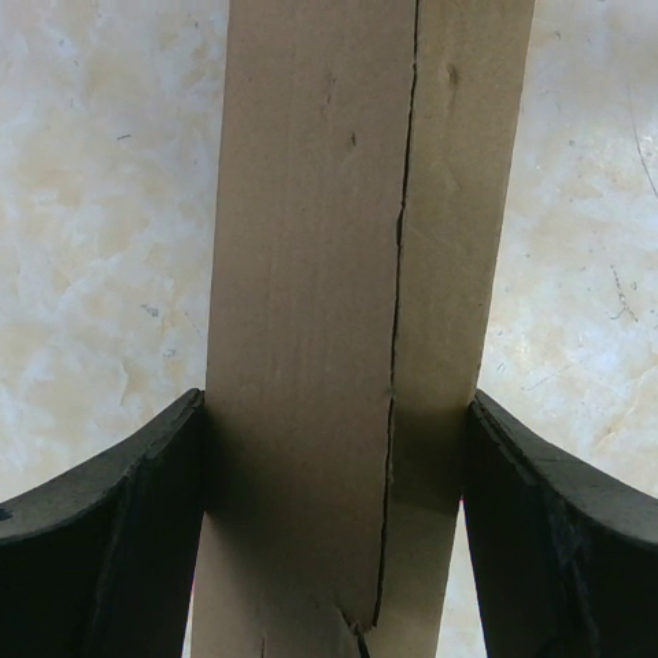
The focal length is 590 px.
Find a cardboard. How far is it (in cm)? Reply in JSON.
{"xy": [357, 240], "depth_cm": 10.1}
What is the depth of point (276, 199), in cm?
11.1
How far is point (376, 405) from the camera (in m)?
0.099
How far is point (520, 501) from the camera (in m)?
0.097
